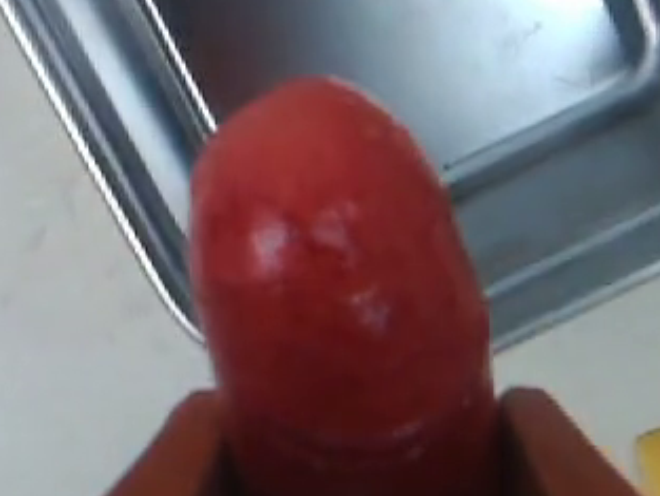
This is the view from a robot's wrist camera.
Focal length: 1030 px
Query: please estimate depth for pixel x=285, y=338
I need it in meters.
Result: The camera is 0.094 meters from pixel x=285, y=338.
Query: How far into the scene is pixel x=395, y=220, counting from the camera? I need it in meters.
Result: I'd estimate 0.094 meters.
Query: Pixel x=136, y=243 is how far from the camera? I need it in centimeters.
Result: It's about 17.1 centimeters away.
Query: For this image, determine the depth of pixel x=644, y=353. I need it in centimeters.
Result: I'd say 25.8 centimeters.
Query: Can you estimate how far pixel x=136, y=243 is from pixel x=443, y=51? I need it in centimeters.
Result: The distance is about 9.4 centimeters.
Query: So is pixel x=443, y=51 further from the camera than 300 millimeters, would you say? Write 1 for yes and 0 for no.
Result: 0
